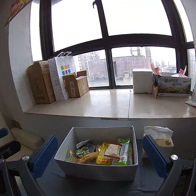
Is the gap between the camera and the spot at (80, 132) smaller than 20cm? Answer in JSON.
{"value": false}

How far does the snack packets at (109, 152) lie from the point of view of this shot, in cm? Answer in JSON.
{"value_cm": 33.0}

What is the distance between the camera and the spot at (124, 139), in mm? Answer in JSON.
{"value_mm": 434}

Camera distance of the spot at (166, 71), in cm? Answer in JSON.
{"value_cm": 81.6}

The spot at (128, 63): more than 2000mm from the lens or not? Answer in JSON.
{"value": false}

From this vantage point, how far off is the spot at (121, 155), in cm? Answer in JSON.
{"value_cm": 31.9}

